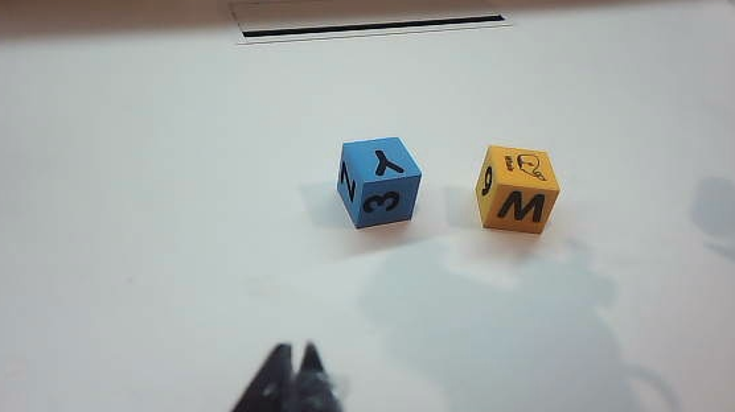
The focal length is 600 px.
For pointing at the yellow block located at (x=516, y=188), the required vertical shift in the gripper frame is down.
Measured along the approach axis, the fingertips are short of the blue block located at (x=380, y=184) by 318 mm.
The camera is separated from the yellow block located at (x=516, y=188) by 475 mm.
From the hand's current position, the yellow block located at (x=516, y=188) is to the right.
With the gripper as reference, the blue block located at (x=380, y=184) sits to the right.
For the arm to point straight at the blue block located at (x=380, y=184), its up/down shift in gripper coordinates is 182 mm down.
